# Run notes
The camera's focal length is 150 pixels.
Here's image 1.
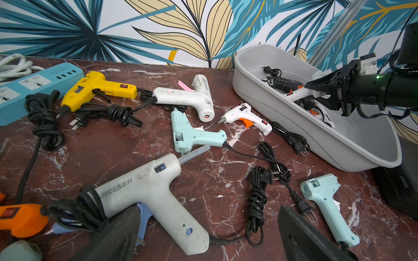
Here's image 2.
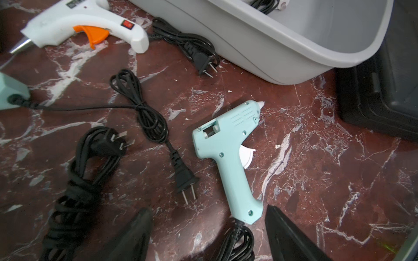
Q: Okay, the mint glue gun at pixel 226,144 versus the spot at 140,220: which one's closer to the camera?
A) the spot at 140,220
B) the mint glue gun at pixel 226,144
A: A)
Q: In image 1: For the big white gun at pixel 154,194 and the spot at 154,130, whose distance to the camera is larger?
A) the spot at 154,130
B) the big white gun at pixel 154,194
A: A)
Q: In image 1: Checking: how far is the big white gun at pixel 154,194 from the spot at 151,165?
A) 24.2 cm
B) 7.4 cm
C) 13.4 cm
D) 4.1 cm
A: D)
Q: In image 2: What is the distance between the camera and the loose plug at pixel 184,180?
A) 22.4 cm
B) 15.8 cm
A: B)
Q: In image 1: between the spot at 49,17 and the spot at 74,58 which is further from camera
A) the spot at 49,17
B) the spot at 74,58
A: B)
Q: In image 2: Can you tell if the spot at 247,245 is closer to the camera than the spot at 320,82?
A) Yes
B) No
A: A)
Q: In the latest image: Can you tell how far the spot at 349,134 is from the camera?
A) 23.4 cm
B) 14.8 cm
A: A)
